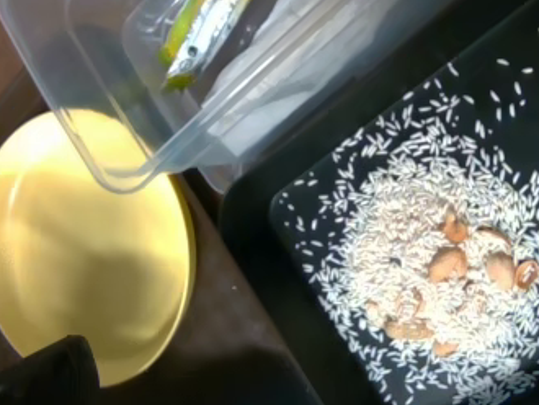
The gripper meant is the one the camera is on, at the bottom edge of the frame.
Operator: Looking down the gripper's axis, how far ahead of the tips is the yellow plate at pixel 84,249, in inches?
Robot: 9.7 in.
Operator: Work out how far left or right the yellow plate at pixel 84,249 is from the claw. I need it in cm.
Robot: Left: 18.7 cm.
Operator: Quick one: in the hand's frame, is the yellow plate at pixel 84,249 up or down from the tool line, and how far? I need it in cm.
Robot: Down: 11.8 cm.
